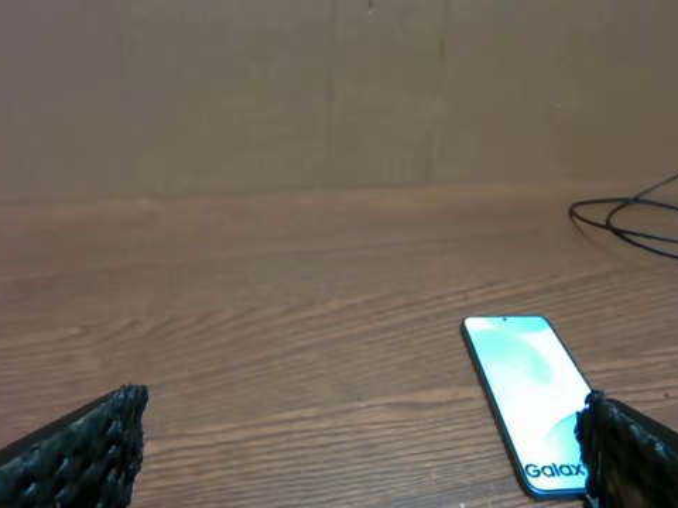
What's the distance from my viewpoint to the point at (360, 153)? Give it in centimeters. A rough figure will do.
62 cm
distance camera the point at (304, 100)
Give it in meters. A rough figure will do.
0.58 m
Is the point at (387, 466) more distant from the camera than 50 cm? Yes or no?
no
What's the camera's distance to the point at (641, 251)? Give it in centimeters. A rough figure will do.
51 cm
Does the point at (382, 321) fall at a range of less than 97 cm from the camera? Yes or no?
yes
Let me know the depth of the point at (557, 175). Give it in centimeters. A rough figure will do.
70 cm
